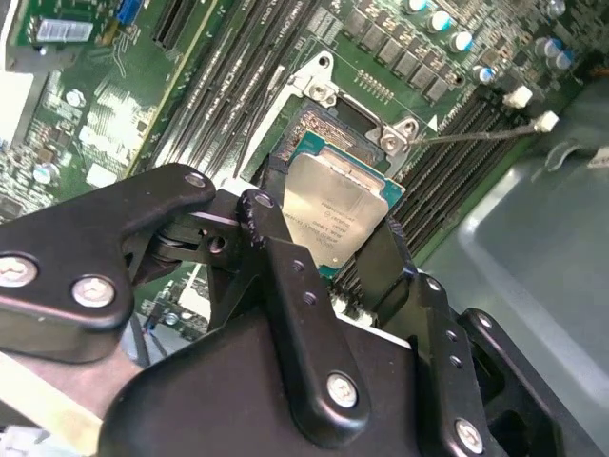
Ranking the surface at column 433, row 252 and the surface at column 131, row 232 by depth, the farther comes out as the surface at column 433, row 252.
In this image, the depth of the surface at column 436, row 195 is roughly 217mm.
The surface at column 436, row 195 and the surface at column 433, row 252 sit about 40mm from each other.
The depth of the surface at column 448, row 277 exceeds that of the surface at column 186, row 397 by 159mm.
